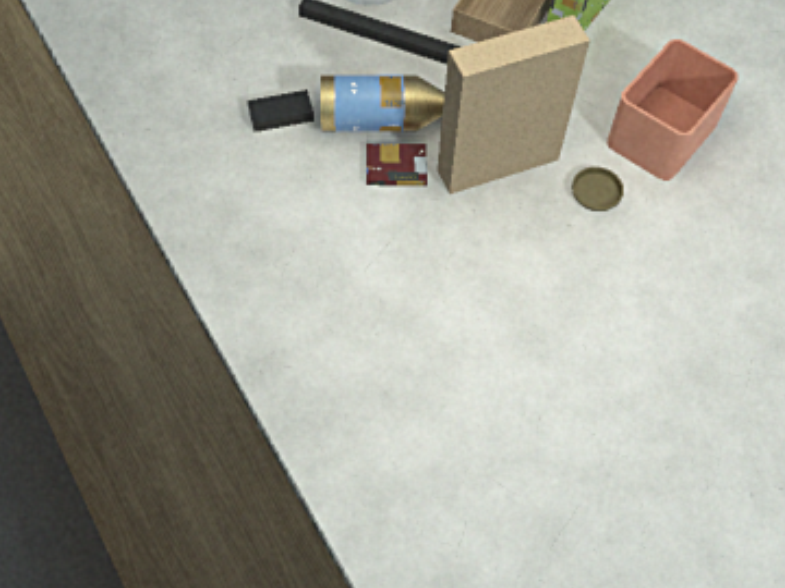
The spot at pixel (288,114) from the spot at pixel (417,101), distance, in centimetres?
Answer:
14.5 cm
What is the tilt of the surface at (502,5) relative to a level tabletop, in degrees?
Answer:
0 deg
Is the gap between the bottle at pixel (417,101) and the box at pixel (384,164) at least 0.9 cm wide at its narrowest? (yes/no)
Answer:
yes
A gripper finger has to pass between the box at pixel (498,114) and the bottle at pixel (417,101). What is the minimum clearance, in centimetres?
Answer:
4.2 cm
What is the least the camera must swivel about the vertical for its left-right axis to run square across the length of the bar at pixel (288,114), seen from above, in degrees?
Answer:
73 deg
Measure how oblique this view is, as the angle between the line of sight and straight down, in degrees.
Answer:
30 deg
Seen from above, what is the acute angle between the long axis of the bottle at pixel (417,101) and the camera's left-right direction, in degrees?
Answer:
1 deg
